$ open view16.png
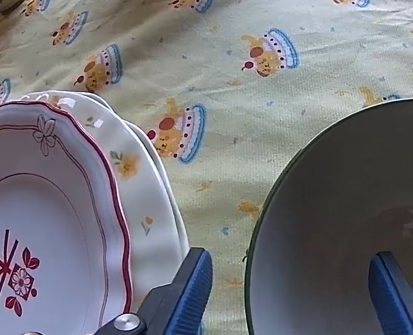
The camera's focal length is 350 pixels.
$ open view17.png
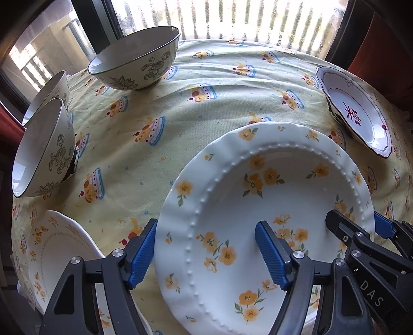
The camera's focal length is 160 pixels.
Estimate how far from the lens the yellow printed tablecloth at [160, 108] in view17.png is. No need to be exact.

roughly 17 cm

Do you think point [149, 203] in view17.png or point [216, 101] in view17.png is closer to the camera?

point [149, 203] in view17.png

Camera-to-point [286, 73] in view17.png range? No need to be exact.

roughly 19 cm

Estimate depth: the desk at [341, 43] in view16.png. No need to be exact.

roughly 20 cm

